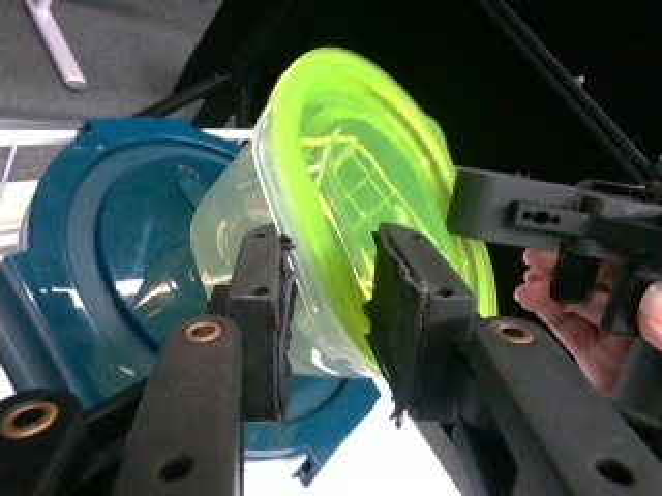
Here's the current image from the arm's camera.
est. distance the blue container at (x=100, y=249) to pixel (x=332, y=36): 53.4 inches
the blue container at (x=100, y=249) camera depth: 5.5 inches
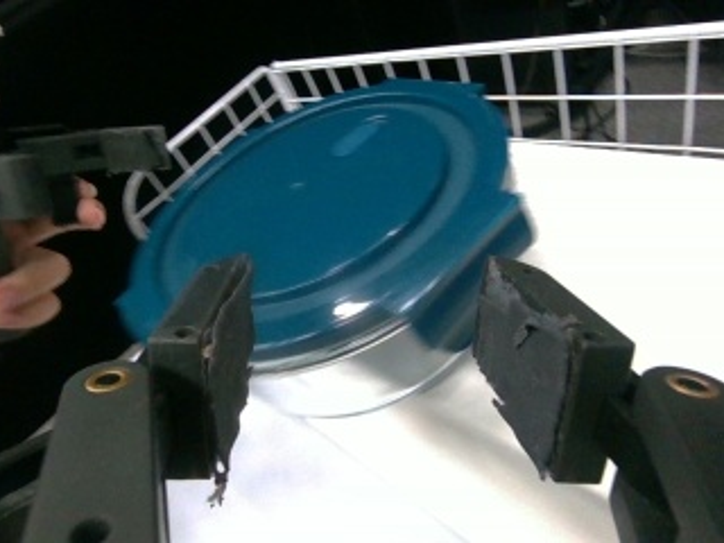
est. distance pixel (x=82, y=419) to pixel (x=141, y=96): 46.5 inches
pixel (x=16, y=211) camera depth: 6.8 inches
